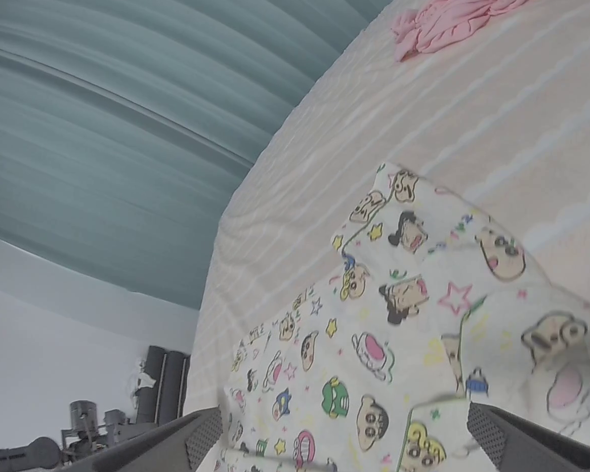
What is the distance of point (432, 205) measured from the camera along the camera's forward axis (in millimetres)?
241

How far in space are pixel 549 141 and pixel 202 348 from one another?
3.316ft

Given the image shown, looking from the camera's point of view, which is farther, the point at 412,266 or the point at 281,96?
the point at 281,96

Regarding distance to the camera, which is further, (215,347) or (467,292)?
(215,347)

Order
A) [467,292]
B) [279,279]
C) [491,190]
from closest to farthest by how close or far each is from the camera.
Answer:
[467,292] < [491,190] < [279,279]

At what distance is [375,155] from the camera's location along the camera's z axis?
1.323ft

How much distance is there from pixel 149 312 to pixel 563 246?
2.695 metres

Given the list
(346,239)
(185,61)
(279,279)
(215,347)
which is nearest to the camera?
(346,239)

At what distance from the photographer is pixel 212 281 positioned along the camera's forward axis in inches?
43.25

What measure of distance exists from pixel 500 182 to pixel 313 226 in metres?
0.323

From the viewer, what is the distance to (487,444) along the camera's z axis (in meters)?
0.053

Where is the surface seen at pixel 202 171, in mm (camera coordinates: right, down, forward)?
(-562, -396, 1578)

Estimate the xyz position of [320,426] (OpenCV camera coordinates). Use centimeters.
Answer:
(2.3, 22.1, 25.6)

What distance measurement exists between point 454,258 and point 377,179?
176 mm

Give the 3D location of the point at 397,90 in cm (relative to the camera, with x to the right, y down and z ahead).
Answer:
(17.7, -27.4, 43.5)

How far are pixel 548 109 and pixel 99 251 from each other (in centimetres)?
252.5

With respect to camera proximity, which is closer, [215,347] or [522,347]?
[522,347]

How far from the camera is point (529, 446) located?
35mm

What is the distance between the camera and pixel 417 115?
35.3cm

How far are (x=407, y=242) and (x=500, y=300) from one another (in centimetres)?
11.1

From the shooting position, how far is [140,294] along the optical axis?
2.280 m

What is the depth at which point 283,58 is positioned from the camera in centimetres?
120.2

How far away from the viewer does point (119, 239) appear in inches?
73.27
